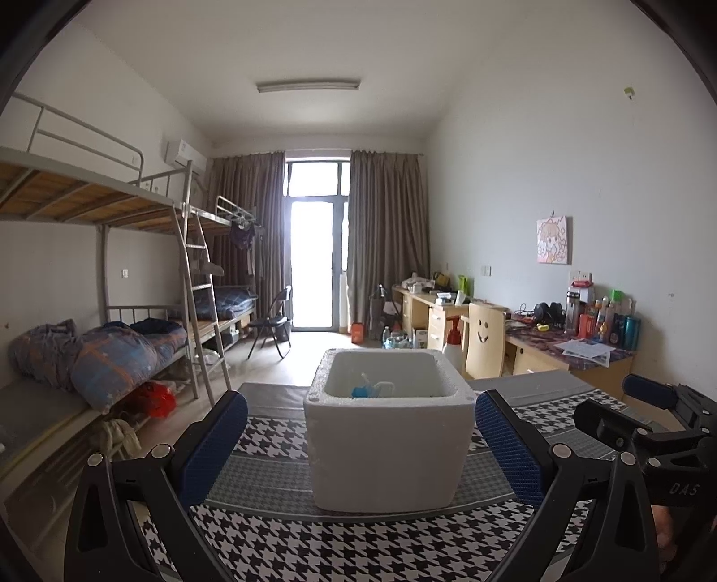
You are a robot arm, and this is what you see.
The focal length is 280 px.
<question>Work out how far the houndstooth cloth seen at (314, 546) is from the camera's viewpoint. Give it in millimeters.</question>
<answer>I'd estimate 213 mm.</answer>
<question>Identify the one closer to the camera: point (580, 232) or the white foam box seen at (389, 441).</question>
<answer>The white foam box seen at (389, 441) is nearer the lens.</answer>
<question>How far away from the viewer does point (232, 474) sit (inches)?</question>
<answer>Roughly 12.4 in.</answer>
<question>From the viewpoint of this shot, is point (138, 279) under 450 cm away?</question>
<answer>Yes.</answer>
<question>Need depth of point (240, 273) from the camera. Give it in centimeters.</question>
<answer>Point (240, 273) sits about 368.9 cm away.</answer>
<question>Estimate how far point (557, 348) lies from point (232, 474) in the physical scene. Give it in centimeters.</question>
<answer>Around 113.3 cm.</answer>
